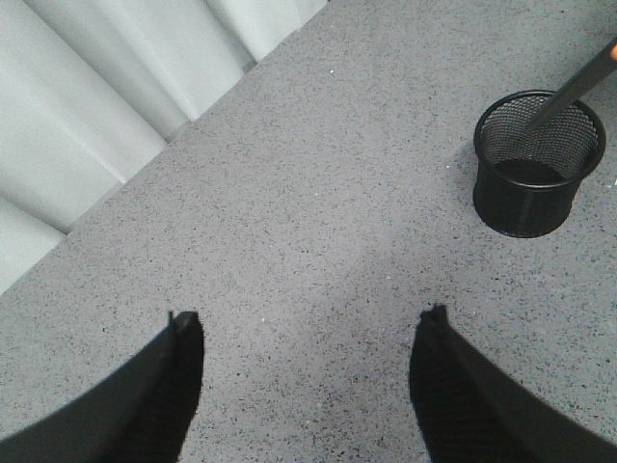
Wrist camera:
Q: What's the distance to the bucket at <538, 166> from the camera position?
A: 42.8 cm
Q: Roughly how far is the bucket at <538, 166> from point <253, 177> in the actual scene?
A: 28.2 cm
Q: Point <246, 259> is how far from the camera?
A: 47.7 cm
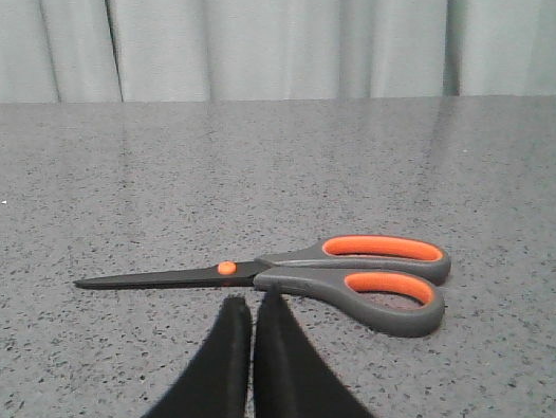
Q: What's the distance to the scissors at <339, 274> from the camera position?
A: 27.5 cm
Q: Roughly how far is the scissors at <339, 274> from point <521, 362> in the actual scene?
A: 8.9 cm
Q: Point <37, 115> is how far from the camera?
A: 54.7 cm
